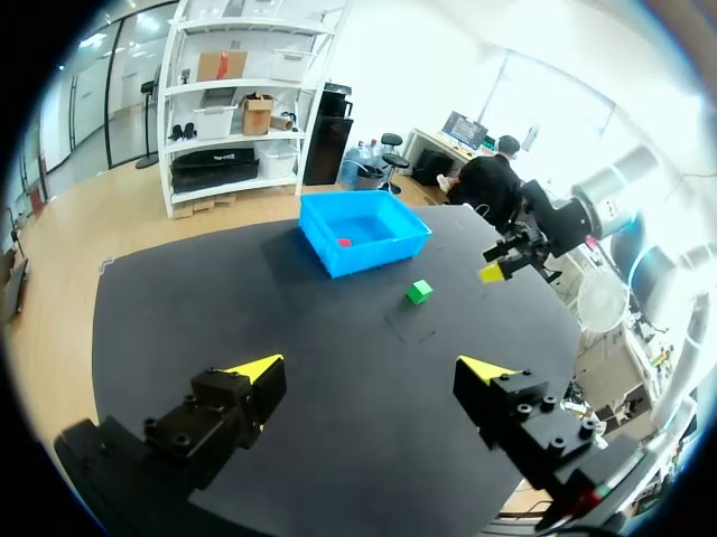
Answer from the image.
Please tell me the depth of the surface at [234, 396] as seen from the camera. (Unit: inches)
about 2.4 in
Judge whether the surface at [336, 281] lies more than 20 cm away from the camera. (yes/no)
yes
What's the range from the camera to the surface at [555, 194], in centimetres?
about 215.8 cm
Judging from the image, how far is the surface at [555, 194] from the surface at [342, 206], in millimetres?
about 3042 mm
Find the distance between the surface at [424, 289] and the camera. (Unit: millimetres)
about 411 mm
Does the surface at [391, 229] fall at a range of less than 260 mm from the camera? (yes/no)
no
